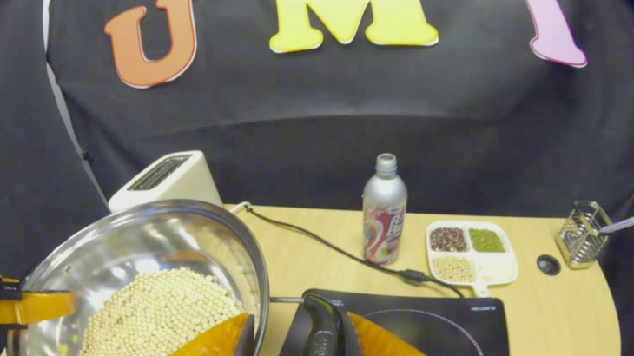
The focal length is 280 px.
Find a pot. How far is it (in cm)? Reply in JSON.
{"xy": [124, 247], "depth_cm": 28.7}
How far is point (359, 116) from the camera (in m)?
0.568
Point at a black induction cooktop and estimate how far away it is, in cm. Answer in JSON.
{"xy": [428, 333], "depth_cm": 26.7}
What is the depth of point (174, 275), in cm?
26.6
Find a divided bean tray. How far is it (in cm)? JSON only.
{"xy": [470, 248], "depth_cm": 40.7}
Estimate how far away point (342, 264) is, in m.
0.456
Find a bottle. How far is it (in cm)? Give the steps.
Pixel: (384, 212)
Endpoints: (363, 209), (406, 209)
Apparent size = 406 - 363 = 43 px
Real size ~ 6.2 cm
Depth = focal length * real size / apparent size = 280 * 6.2 / 43 = 40.4 cm
